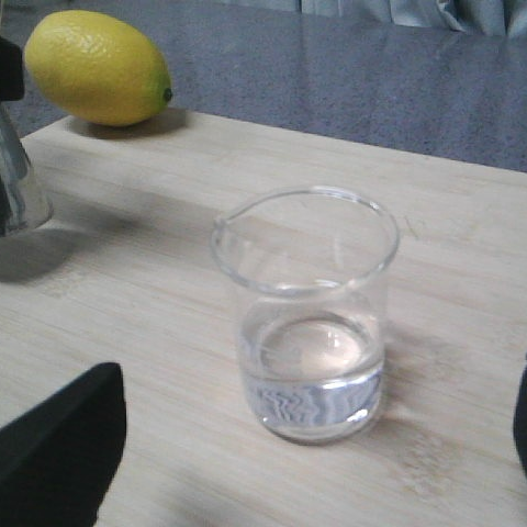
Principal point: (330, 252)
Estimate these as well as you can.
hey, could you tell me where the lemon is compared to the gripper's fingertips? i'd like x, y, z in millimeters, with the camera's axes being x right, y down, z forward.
(-132, -135, 184)
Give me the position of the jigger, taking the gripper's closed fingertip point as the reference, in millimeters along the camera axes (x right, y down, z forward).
(-123, -50, 92)
